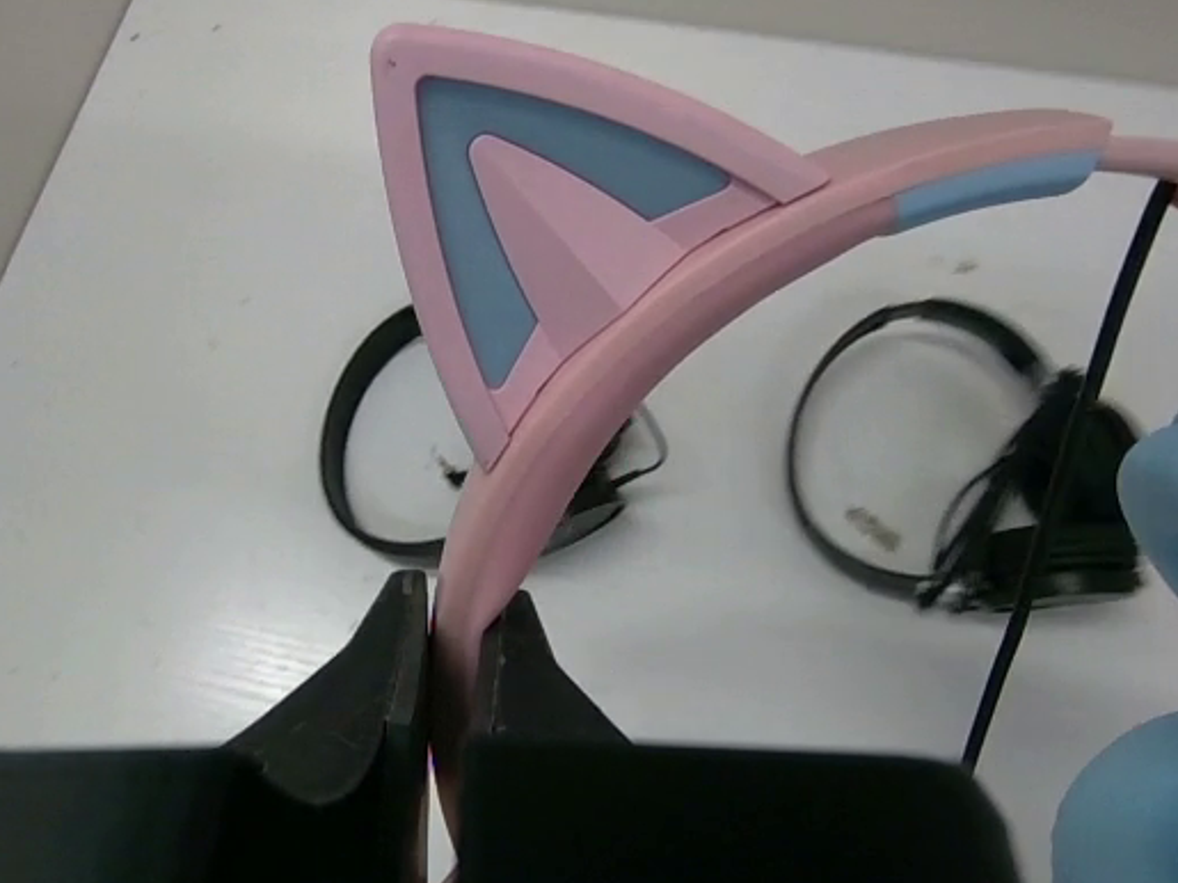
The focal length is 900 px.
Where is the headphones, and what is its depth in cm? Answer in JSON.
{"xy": [1092, 559], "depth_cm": 39.0}
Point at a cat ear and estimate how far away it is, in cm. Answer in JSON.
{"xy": [550, 177], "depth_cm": 10.4}
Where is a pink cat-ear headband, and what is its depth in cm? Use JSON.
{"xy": [589, 218], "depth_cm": 10.6}
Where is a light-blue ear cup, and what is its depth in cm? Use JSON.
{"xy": [1144, 824], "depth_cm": 16.3}
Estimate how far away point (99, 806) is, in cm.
3.5
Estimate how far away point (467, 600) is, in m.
0.125
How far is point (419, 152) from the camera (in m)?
0.103
